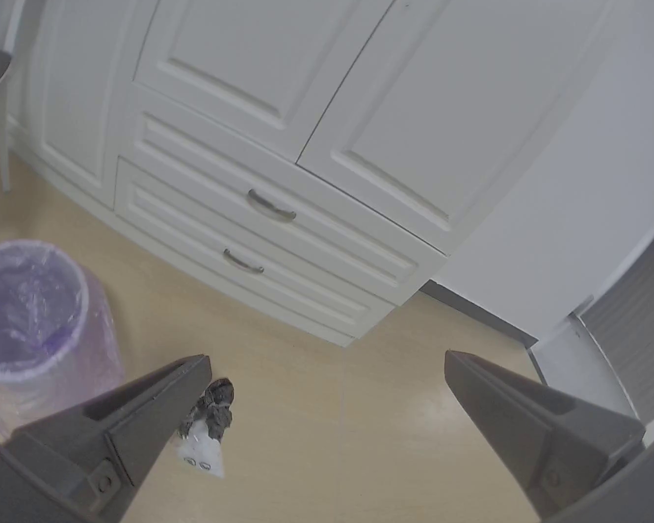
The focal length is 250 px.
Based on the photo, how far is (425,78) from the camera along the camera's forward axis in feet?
1.121

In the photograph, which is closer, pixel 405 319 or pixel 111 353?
pixel 111 353

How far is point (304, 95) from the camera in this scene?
0.380m

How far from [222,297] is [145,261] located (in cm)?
24.4

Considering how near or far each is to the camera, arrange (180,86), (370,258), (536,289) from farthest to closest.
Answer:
(536,289)
(370,258)
(180,86)

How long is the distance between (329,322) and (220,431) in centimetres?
41.8

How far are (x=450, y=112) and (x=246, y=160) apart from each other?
38.8 centimetres

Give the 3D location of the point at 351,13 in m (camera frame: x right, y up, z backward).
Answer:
(0.042, 0.389, -0.289)

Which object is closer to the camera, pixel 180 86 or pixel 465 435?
pixel 180 86

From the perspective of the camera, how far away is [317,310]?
0.697 m

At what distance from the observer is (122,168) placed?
48.4 centimetres

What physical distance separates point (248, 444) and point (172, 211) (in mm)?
558

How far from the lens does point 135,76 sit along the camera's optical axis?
13.95 inches

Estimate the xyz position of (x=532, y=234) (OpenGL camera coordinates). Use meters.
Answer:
(1.059, 0.113, -1.092)

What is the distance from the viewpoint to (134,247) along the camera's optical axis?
0.629m

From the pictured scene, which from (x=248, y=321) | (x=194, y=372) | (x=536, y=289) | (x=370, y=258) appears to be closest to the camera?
(x=194, y=372)

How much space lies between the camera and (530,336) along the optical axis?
1.585 metres

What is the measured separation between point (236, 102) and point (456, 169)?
432 millimetres

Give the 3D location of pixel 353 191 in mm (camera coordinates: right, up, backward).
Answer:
(52, 136, -479)

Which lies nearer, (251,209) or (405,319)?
(251,209)

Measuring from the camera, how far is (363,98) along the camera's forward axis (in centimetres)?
37.5

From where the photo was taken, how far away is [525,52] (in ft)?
0.919

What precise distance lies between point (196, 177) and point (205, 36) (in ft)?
0.924
